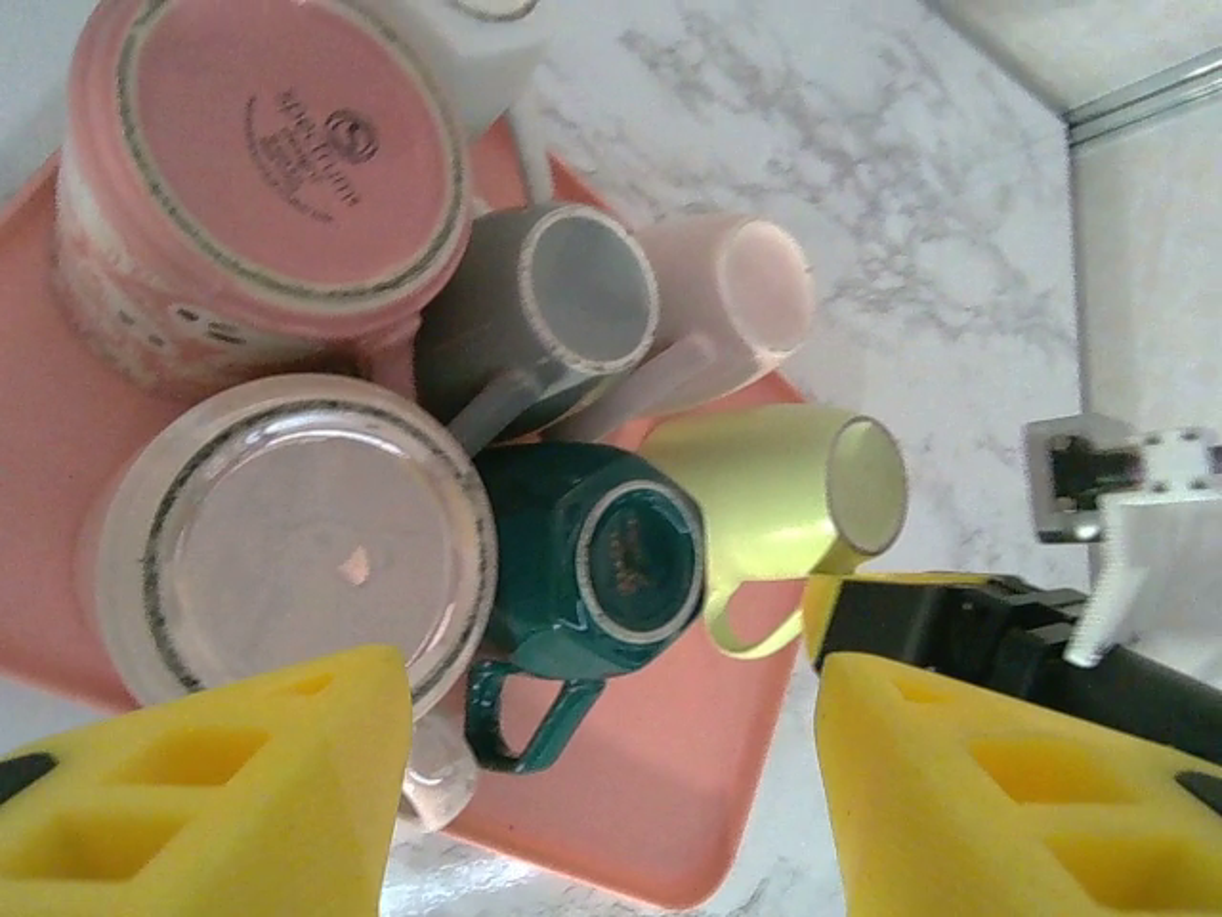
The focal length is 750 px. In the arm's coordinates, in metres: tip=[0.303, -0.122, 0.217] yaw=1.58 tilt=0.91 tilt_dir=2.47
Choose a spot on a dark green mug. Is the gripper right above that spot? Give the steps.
Dark green mug: at (600, 535)
Spot straight below the gripper: (367, 634)
Gap right in the image ≈ 0.066 m
Gap up in the image ≈ 0.023 m
Image right, in the arm's axes = (cos(yaw), sin(yaw)) = (cos(1.58), sin(1.58)) = (-0.009, 1.000)
Image up, in the arm's axes = (-sin(yaw), cos(yaw)) = (-1.000, -0.009)
Move = gap right * image right + gap up * image up = 0.066 * (-0.009, 1.000) + 0.023 * (-1.000, -0.009) = (-0.024, 0.066) m
Goal = tip + move = (0.303, -0.122) + (-0.024, 0.066) = (0.279, -0.056) m
Length of the move = sqrt((-0.024)^2 + 0.066^2) = 0.070 m
Lined up (within 0.02 m)? 0.070 >= 0.02, so no
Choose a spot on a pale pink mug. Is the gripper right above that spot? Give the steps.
Pale pink mug: at (264, 182)
Spot straight below the gripper: (367, 634)
Gap right in the image ≈ -0.028 m
Gap up in the image ≈ 0.095 m
Image right, in the arm's axes = (cos(yaw), sin(yaw)) = (cos(1.58), sin(1.58)) = (-0.009, 1.000)
Image up, in the arm's axes = (-sin(yaw), cos(yaw)) = (-1.000, -0.009)
Move = gap right * image right + gap up * image up = -0.028 * (-0.009, 1.000) + 0.095 * (-1.000, -0.009) = (-0.095, -0.029) m
Goal = tip + move = (0.303, -0.122) + (-0.095, -0.029) = (0.208, -0.151) m
Length of the move = sqrt((-0.095)^2 + (-0.029)^2) = 0.099 m
Lined up (within 0.02 m)? 0.099 >= 0.02, so no
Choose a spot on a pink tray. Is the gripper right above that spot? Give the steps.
Pink tray: at (642, 807)
Spot straight below the gripper: (367, 634)
Gap right in the image ≈ 0.177 m
Gap up in the image ≈ -0.097 m
Image right, in the arm's axes = (cos(yaw), sin(yaw)) = (cos(1.58), sin(1.58)) = (-0.009, 1.000)
Image up, in the arm's axes = (-sin(yaw), cos(yaw)) = (-1.000, -0.009)
Move = gap right * image right + gap up * image up = 0.177 * (-0.009, 1.000) + (-0.097) * (-1.000, -0.009) = (0.095, 0.178) m
Goal = tip + move = (0.303, -0.122) + (0.095, 0.178) = (0.398, 0.056) m
Length of the move = sqrt(0.095^2 + 0.178^2) = 0.202 m
Lined up (within 0.02 m)? 0.202 >= 0.02, so no
